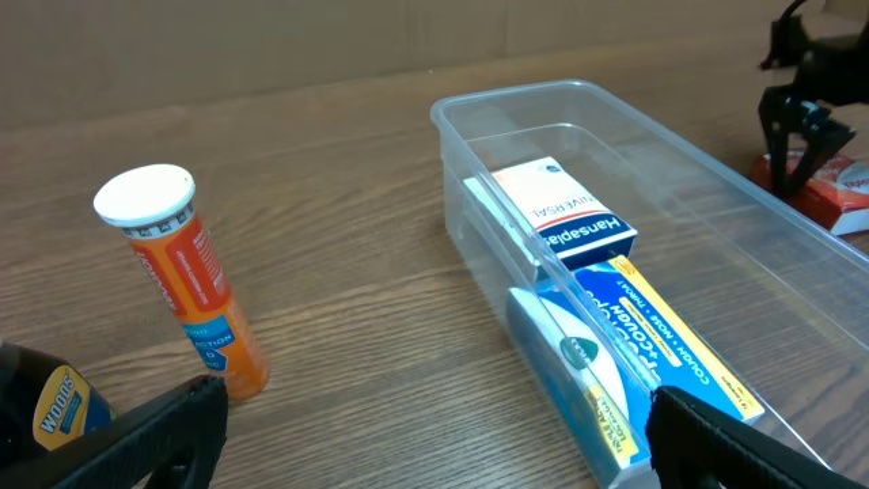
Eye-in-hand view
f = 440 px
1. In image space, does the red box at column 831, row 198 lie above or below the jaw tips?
The red box at column 831, row 198 appears above the jaw tips in the picture.
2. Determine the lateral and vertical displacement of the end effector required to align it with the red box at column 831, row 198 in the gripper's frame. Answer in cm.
It's 30.8 centimetres right and 4.4 centimetres down in the gripper's frame.
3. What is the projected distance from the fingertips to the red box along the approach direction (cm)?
25.2 centimetres along the approach axis.
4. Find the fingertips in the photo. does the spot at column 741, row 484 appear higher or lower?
In the photo, the spot at column 741, row 484 appears lower than the fingertips.
